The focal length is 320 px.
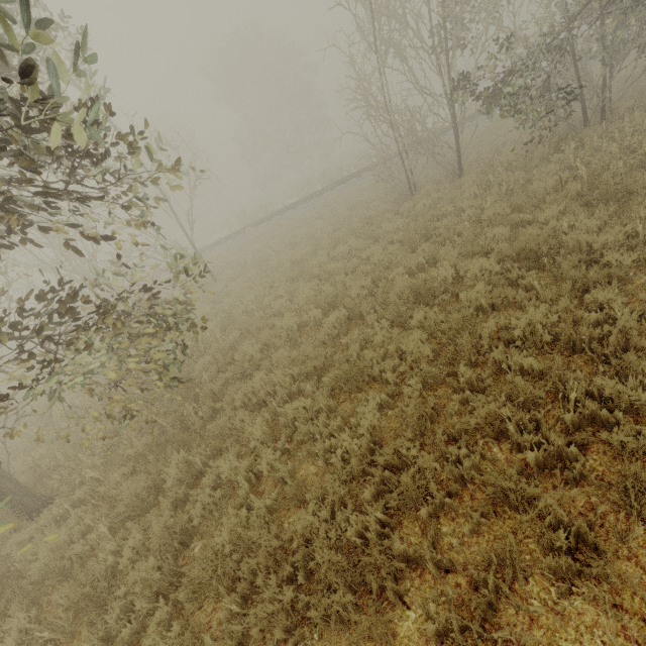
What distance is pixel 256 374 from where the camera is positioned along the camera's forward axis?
6.93 m

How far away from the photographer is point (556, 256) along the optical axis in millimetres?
5977

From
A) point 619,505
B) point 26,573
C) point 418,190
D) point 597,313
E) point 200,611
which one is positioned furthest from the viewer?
point 418,190

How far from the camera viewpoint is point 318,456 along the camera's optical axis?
4.84m

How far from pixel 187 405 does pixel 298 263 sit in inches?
318

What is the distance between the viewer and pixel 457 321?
17.4 feet

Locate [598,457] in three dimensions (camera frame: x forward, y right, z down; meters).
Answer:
(3.38, 2.88, 1.41)

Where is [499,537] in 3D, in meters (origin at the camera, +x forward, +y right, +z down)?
(3.19, 1.74, 2.12)

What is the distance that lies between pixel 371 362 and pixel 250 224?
22.1 m

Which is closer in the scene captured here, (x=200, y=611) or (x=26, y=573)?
(x=200, y=611)

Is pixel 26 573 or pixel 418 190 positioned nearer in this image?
pixel 26 573

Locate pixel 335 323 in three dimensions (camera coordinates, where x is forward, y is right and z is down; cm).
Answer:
(720, 28, 1)

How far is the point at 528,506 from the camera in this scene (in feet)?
10.4

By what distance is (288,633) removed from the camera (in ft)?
10.5

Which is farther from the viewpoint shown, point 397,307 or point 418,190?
point 418,190

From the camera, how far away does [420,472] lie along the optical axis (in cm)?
369

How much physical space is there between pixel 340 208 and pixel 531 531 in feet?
52.3

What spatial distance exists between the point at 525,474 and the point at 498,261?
4859 mm

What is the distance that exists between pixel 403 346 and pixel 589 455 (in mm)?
2610

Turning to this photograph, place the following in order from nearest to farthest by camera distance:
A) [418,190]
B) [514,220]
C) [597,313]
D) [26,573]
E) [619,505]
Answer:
1. [619,505]
2. [597,313]
3. [26,573]
4. [514,220]
5. [418,190]

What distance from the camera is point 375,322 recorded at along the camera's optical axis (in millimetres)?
6680
